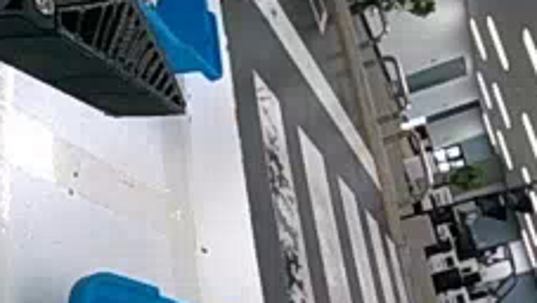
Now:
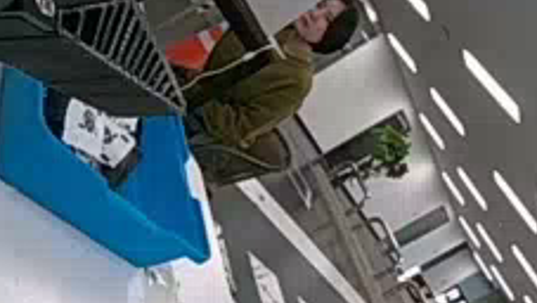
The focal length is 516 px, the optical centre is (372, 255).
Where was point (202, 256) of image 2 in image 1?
[215, 74]
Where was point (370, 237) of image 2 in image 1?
[381, 77]
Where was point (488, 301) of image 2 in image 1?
[486, 166]
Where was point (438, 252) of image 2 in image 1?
[448, 105]
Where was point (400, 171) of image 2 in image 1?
[426, 9]
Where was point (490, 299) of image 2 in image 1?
[489, 164]
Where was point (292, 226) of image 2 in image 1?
[301, 49]
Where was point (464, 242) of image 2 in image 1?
[476, 100]
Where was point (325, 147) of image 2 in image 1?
out of view
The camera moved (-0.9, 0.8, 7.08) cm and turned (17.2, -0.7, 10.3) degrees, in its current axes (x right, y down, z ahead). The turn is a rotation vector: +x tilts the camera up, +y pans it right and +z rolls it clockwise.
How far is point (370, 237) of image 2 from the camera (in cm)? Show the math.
Match in image 1: (381, 77)
Lens distortion: small
With the camera's turn undone = (381, 77) rotated by (-17.2, 0.7, -10.3) degrees = (370, 238)
Disparity in y = 238 - 237 = 1 px, too small to triangulate
Depth ≈ 787.3 cm
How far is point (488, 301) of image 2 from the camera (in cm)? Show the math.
Match in image 1: (486, 166)
Lens distortion: small
With the camera's turn undone = (486, 166) rotated by (-17.2, 0.7, -10.3) degrees = (488, 302)
Disparity in y = 302 - 301 = 1 px, too small to triangulate
Depth ≈ 822.6 cm
